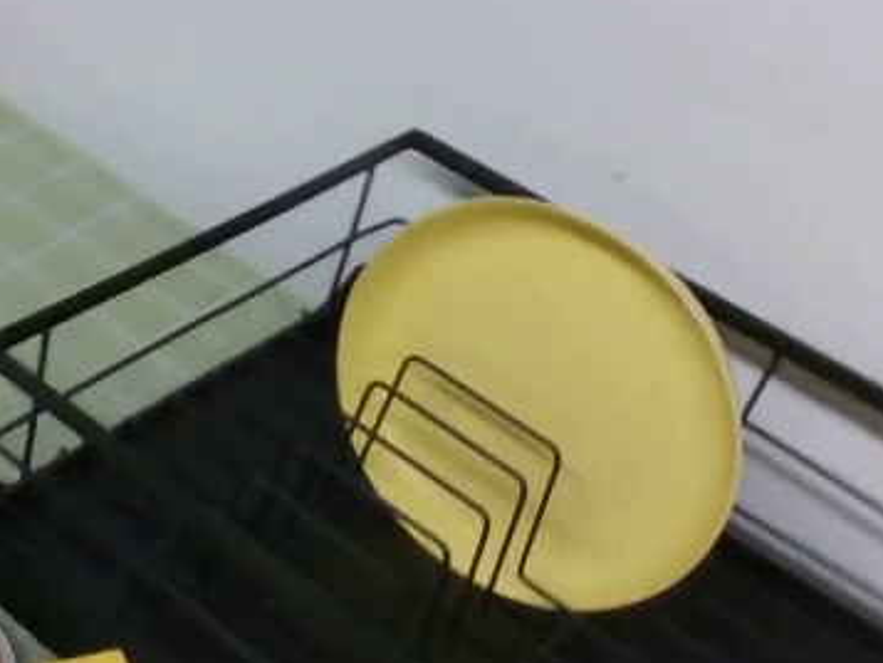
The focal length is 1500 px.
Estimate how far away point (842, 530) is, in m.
0.71
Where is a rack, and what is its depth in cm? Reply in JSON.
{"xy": [164, 535], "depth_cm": 64.0}
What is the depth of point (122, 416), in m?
0.73
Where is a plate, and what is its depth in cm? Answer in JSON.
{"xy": [545, 397], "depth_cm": 63.8}
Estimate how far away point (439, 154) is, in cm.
75.7
